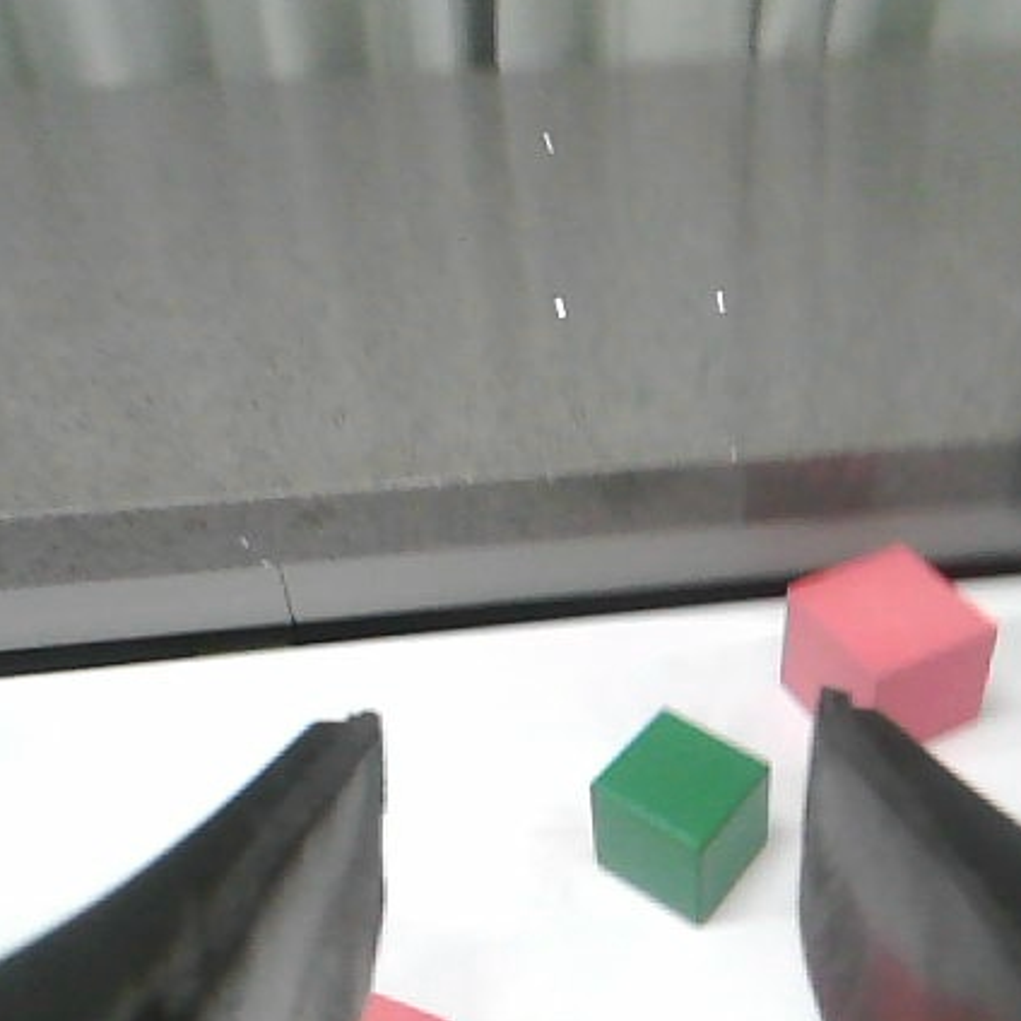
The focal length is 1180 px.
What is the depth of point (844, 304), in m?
0.622
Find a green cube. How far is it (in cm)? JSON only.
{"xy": [680, 803], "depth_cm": 42.3}
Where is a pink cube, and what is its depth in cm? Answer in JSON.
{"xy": [884, 629], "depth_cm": 47.5}
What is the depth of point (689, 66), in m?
1.025
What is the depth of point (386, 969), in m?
0.433
